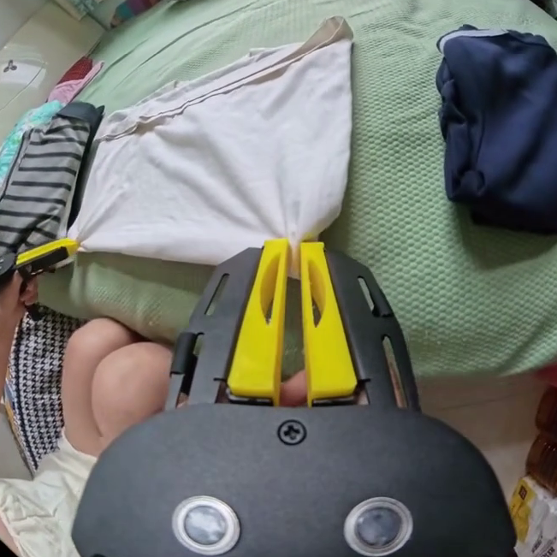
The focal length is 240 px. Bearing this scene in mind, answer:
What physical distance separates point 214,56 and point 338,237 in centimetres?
49.9

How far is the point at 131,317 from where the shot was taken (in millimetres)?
359

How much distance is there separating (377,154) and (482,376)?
303 mm

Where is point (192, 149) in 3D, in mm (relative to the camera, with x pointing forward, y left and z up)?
(309, 131, 186)

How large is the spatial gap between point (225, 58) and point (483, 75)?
46.7 centimetres

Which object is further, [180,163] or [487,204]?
[180,163]

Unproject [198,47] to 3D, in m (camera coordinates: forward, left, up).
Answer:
(0.400, 0.221, 0.560)

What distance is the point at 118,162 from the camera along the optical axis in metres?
0.400

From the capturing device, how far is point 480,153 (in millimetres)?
156

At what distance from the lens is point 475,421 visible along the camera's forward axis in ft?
1.841

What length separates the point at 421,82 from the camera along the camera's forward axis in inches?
8.39

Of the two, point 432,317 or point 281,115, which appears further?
point 281,115

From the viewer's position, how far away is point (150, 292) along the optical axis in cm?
32.7

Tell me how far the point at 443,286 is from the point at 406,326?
0.183 feet

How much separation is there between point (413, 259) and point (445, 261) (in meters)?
0.034

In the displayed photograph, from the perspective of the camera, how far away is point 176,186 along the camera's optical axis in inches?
12.42

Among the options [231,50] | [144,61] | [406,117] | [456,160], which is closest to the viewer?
[456,160]

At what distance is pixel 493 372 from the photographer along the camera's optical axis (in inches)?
8.09

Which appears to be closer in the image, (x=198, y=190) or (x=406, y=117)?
(x=406, y=117)

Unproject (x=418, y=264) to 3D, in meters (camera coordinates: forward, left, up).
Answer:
(0.214, -0.141, 0.011)

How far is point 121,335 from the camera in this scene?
1.240 feet

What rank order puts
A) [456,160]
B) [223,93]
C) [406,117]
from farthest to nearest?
[223,93] > [406,117] > [456,160]

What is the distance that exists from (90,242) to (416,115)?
574 millimetres
